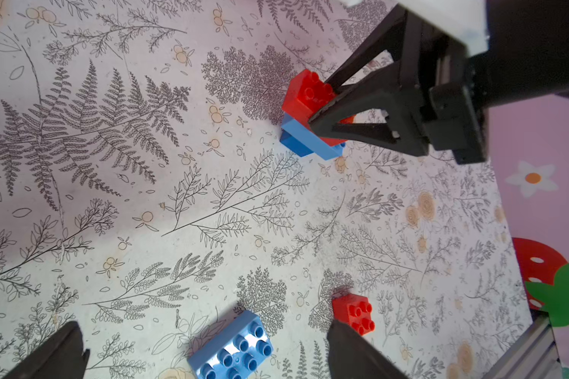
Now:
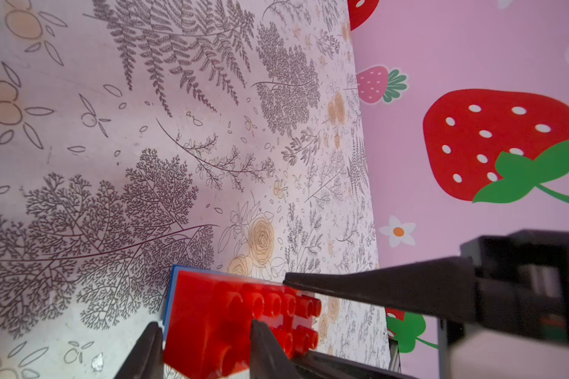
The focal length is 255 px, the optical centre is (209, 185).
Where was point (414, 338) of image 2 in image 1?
out of view
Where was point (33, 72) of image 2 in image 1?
[225, 4]
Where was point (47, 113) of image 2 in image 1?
[230, 20]
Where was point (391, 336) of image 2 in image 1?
[536, 307]
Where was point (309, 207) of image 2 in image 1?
hidden
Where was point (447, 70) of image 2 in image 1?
out of view
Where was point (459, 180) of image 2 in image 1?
out of view
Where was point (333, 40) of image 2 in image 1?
out of view
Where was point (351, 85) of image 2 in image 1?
hidden
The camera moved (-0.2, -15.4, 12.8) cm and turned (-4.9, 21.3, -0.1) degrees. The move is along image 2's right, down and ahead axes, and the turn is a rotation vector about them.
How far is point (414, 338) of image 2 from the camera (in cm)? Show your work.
In image 1: out of view, so can't triangulate
Depth by eye ~ 53.8 cm
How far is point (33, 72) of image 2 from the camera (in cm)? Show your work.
In image 1: (225, 4)
Lens distortion: small, but non-square pixels can throw off triangulation
Depth by eye ~ 11.1 cm
